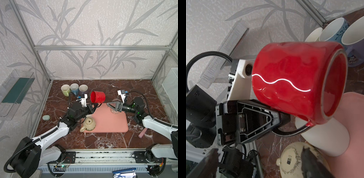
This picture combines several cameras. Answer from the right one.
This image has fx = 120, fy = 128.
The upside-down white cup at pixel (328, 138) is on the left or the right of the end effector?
Right, I think.
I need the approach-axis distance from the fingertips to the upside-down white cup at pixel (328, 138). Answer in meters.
0.119 meters or so.
